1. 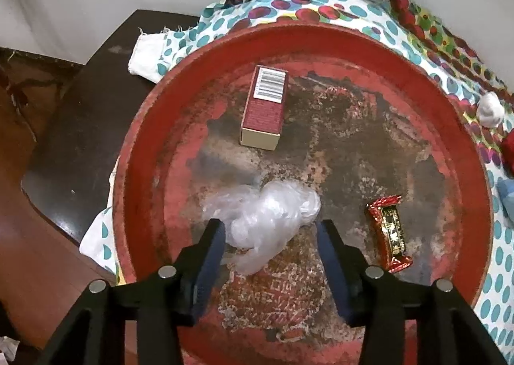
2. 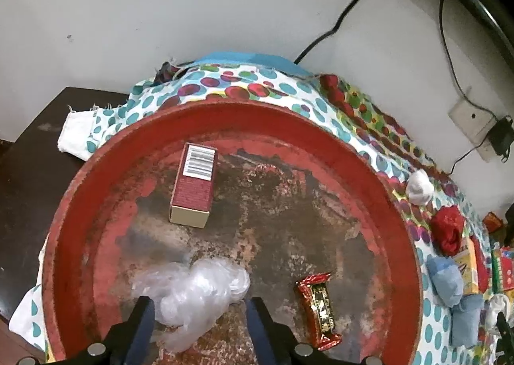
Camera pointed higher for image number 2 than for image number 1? yes
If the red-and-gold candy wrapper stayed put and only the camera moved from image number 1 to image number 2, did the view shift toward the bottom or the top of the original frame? the top
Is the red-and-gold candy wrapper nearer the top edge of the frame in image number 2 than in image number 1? no
